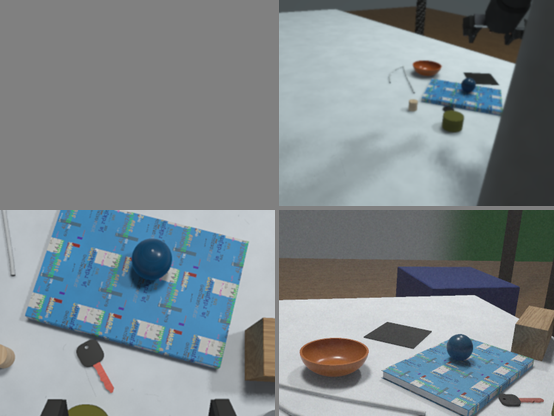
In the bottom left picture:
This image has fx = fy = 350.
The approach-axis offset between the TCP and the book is 20.4 cm.
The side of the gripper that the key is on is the left.
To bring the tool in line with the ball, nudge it right.
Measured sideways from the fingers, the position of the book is 0.8 cm left.
